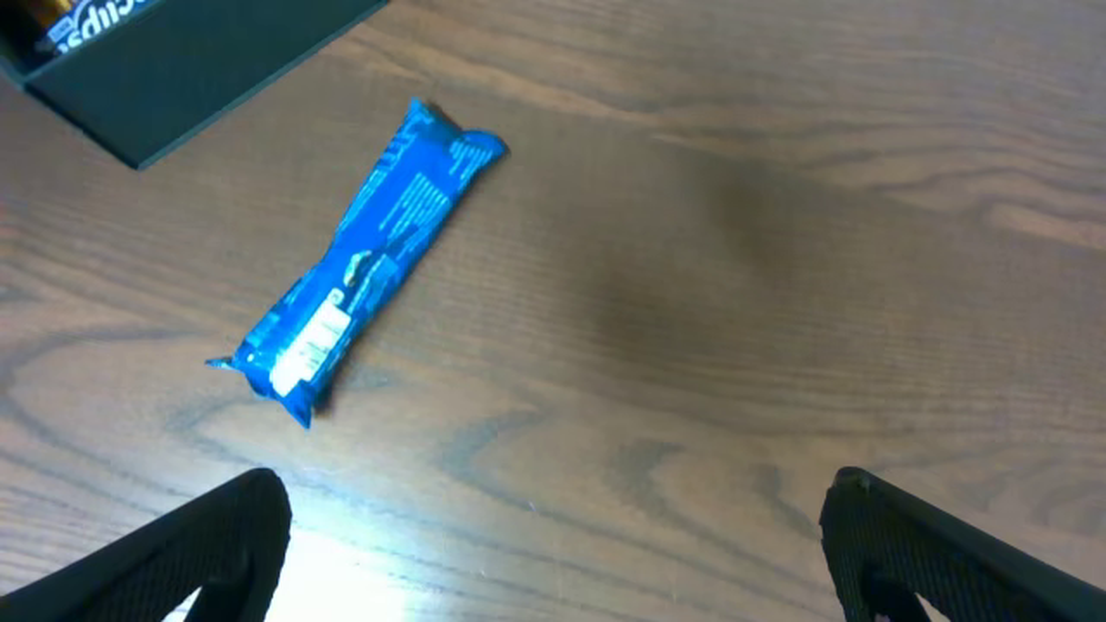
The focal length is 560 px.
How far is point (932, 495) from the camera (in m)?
0.316
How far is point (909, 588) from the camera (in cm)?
7.1
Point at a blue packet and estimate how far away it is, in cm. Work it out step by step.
Location: (289, 353)
Opposite edges: (259, 393), (452, 123)
Apparent size = sqrt((452 - 259)**2 + (393 - 123)**2) = 332 px
Real size ~ 16.7 cm
Distance from the camera = focal length * real size / apparent size = 560 * 16.7 / 332 = 28.2 cm
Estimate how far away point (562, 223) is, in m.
0.330
